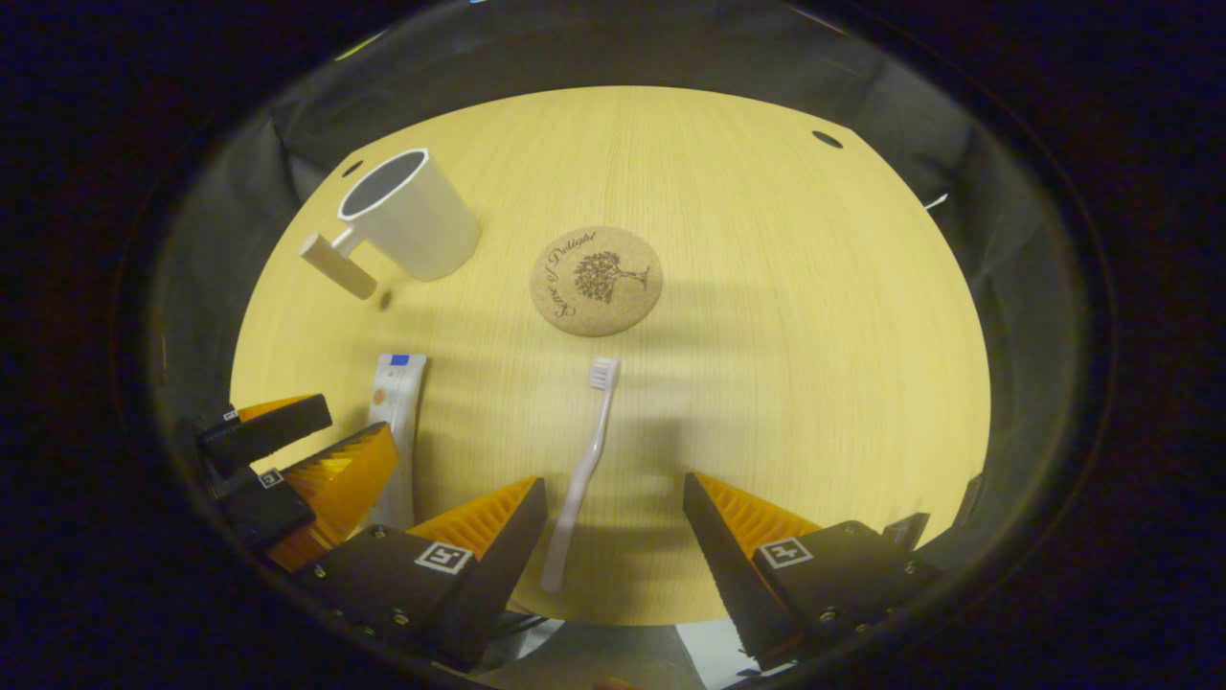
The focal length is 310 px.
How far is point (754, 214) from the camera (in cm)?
21.6
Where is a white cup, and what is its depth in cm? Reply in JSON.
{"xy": [402, 212], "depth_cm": 13.9}
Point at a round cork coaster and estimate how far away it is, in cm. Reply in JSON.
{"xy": [598, 274], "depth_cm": 20.3}
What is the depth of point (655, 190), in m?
0.231
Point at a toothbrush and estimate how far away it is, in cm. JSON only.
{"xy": [601, 377], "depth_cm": 18.2}
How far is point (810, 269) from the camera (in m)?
0.196
